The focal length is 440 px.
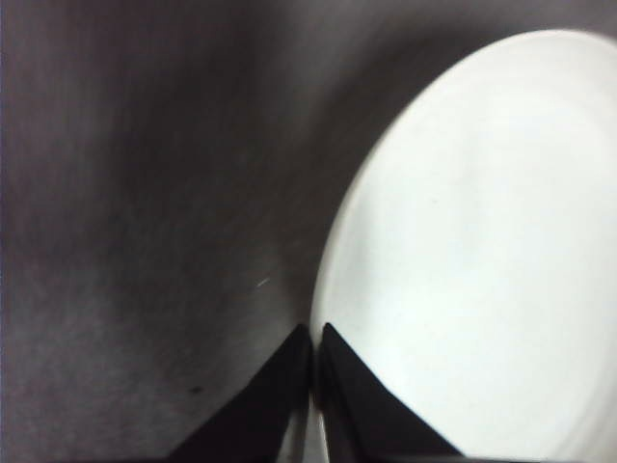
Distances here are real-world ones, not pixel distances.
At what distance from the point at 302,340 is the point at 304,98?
0.109 metres

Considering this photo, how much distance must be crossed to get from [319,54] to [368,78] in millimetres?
23

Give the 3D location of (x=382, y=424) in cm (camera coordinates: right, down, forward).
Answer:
(1.1, 3.3, 7.4)

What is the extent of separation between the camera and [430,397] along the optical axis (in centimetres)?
15.0

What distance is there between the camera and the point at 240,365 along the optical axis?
177 mm

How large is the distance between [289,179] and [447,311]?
3.16 inches

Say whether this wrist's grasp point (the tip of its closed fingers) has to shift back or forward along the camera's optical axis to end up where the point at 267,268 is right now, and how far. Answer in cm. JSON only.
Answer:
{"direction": "forward", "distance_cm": 5.6}

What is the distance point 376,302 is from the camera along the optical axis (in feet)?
0.444

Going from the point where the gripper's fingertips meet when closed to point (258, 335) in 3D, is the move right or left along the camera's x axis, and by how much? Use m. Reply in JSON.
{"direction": "left", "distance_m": 0.024}

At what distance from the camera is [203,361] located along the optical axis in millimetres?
173

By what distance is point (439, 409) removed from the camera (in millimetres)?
152

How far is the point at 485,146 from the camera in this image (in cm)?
14.4

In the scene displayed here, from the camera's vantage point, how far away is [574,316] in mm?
184

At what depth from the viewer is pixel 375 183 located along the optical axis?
0.127 m

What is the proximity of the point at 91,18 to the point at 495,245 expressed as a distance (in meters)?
0.168

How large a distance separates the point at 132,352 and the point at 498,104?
0.512 feet

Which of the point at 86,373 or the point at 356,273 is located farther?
the point at 86,373

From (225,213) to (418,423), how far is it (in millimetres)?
120

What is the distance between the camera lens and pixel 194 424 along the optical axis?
17.2 cm

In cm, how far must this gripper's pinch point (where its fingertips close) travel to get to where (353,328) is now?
1.3

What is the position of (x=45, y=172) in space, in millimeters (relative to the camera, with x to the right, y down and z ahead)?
(-97, -22, 158)

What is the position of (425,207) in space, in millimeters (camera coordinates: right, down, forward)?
(35, -8, 138)

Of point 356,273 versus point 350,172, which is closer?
point 356,273

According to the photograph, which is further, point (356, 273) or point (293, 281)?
point (293, 281)

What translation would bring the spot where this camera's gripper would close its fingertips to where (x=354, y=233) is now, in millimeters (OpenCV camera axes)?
(10, -29, 4)
